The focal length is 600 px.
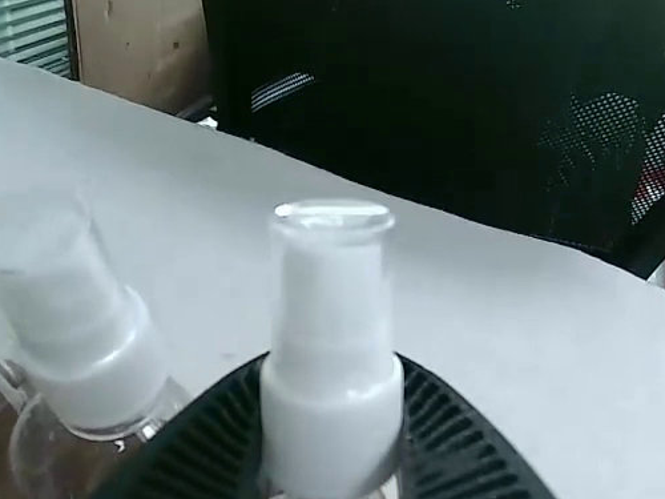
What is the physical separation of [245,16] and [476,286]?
0.355 meters

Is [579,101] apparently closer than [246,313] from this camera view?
No

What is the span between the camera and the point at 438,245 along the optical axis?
0.386m

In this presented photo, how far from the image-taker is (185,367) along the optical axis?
0.272 m

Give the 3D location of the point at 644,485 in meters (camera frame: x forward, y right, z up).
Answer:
(0.266, 0.143, -0.108)

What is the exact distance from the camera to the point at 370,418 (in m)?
0.106

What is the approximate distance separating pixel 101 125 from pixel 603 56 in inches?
14.53

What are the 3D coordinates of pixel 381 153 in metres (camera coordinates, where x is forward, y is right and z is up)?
(0.588, 0.048, 0.093)

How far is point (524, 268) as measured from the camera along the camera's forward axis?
0.386m

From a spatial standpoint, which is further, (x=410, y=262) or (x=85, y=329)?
(x=410, y=262)

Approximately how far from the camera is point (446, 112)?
0.538 m

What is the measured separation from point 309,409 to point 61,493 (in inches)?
2.60

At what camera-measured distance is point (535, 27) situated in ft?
1.509

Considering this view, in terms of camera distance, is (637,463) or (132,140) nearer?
(637,463)

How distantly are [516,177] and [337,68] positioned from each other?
0.632 feet

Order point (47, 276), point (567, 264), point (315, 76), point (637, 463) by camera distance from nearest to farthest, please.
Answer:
point (47, 276), point (637, 463), point (567, 264), point (315, 76)

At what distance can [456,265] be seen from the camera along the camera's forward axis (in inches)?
14.67

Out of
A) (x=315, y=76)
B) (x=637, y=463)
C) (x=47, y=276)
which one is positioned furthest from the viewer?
(x=315, y=76)

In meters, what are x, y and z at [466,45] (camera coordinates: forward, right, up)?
(0.497, 0.110, 0.167)

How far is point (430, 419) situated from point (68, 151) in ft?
1.198

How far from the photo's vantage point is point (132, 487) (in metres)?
0.089

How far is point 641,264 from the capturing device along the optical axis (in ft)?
1.779

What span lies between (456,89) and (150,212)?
0.959 feet
